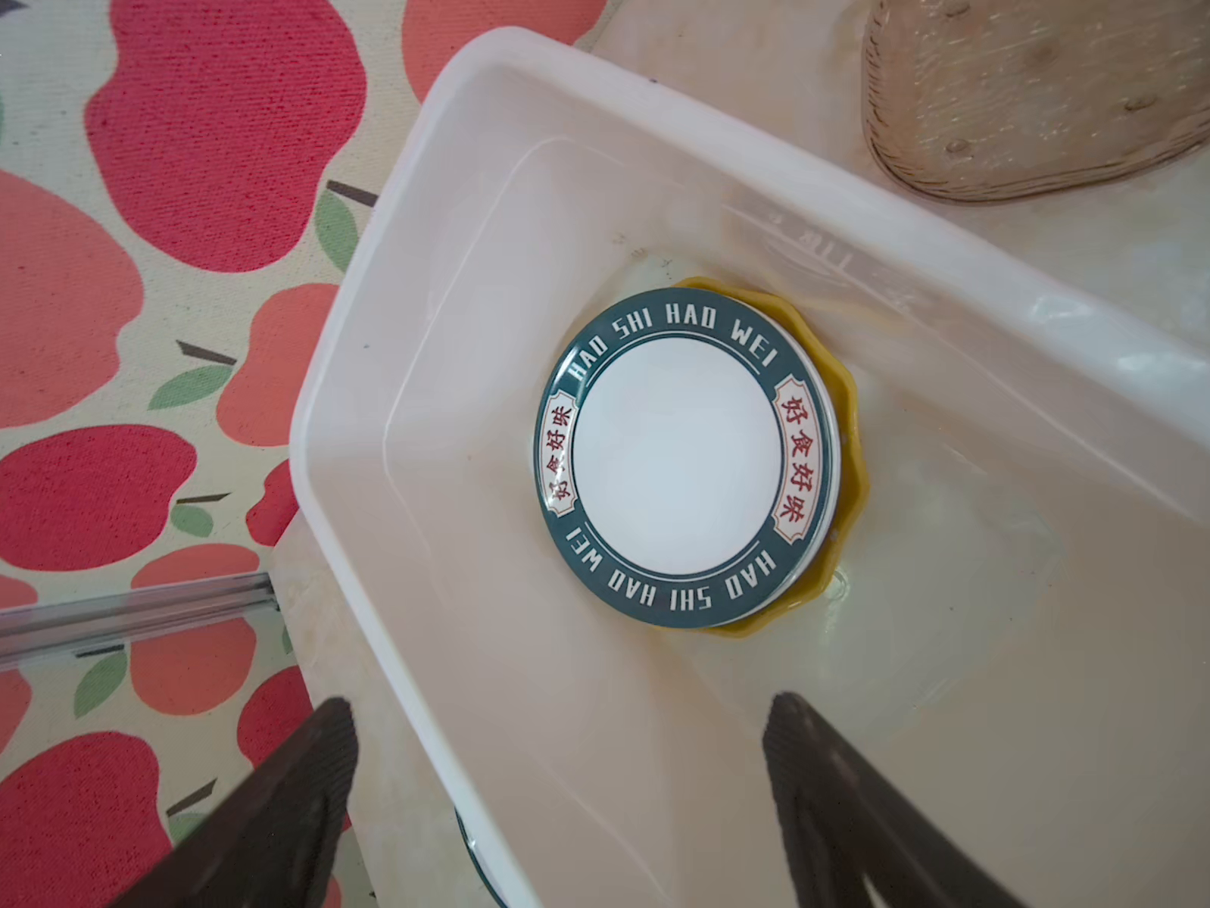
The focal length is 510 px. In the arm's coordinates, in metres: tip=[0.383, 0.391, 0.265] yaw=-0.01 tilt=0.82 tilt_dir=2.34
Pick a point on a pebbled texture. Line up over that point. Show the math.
Pebbled texture: pixel (1045, 96)
Where the gripper would land: (795, 571)
Error right in the image ≈ 0.108 m
Error up in the image ≈ 0.212 m
Image right, in the arm's axes = (cos(yaw), sin(yaw)) = (cos(-0.01), sin(-0.01)) = (1.000, -0.010)
Image up, in the arm's axes = (-sin(yaw), cos(yaw)) = (0.010, 1.000)
Move = error right × image right + error up × image up = 0.108 × (1.000, -0.010) + 0.212 × (0.010, 1.000) = (0.110, 0.211) m
Target = tip + move = (0.383, 0.391) + (0.110, 0.211) = (0.493, 0.602) m
Length of the move = √(0.110² + 0.211²) = 0.238 m
Lined up already (within 0.02 m)? 0.238 ≥ 0.02, so no
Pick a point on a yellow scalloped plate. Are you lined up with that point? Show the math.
Yellow scalloped plate: pixel (852, 441)
Where the gripper would land: (795, 571)
Error right in the image ≈ 0.025 m
Error up in the image ≈ 0.060 m
Image right, in the arm's axes = (cos(yaw), sin(yaw)) = (cos(-0.01), sin(-0.01)) = (1.000, -0.010)
Image up, in the arm's axes = (-sin(yaw), cos(yaw)) = (0.010, 1.000)
Move = error right × image right + error up × image up = 0.025 × (1.000, -0.010) + 0.060 × (0.010, 1.000) = (0.026, 0.060) m
Target = tip + move = (0.383, 0.391) + (0.026, 0.060) = (0.409, 0.451) m
Length of the move = √(0.026² + 0.060²) = 0.065 m
Lined up (within 0.02 m)? 0.065 ≥ 0.02, so no
